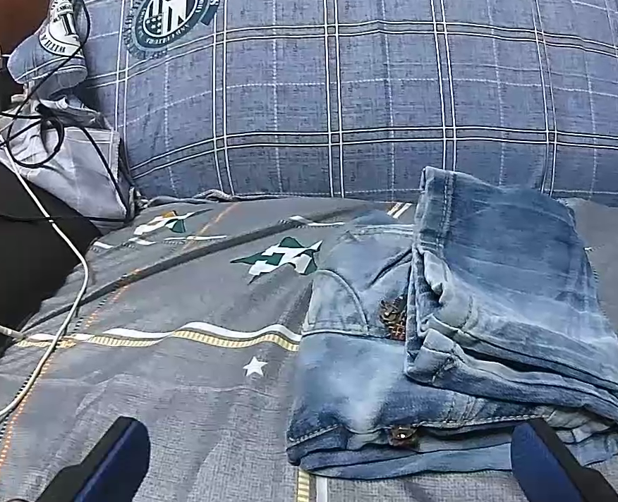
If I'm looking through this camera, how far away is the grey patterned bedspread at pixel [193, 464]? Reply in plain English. Depth: 0.218 m.
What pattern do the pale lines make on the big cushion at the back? A plaid check
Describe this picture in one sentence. Folded blue jeans lie on a grey patterned sheet in front of a blue-grey plaid cushion, with some cables at the left and two dark blue gripper tips at the bottom.
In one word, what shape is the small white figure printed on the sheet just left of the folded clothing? Star
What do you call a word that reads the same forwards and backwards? A palindrome
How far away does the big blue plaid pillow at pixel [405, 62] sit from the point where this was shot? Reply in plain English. It's 0.523 m away.
